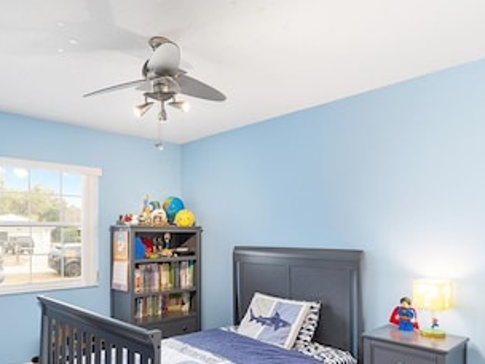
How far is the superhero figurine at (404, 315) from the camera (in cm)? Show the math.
Edges: (406, 296), (406, 329)
True size ≈ 24.7 cm
Size in pixels = 329 - 296 = 33 px
Focal length ≈ 410 px
Depth = focal length · true size / size in pixels = 410 · 24.7 / 33 = 306.9 cm
